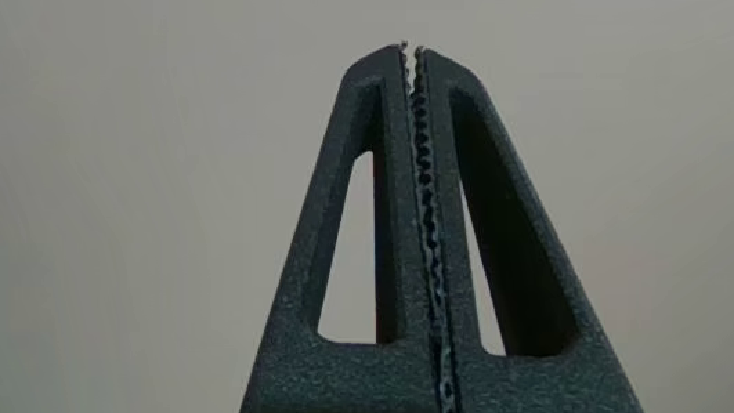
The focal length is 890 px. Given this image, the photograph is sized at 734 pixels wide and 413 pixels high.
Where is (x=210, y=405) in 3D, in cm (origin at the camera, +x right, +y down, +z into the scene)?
(-13.4, 16.9, 74.9)

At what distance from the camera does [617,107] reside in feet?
1.920

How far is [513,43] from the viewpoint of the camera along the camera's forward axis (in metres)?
0.514

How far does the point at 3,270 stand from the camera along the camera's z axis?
23.96 inches

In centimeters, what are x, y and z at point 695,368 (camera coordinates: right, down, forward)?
(28.4, 14.0, 78.3)

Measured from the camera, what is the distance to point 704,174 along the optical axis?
0.628 metres

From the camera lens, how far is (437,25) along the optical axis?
18.99 inches

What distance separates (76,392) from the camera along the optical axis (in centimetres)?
72.9

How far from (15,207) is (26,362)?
0.611 feet

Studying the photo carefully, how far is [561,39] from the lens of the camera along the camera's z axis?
1.718 feet

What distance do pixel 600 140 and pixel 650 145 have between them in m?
0.036

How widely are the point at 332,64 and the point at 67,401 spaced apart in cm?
42.0

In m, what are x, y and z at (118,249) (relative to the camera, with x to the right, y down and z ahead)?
(-0.174, 0.030, 0.600)

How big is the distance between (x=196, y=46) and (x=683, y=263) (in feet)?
1.390

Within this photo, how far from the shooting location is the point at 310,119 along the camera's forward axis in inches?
20.50

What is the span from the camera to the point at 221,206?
22.69 inches
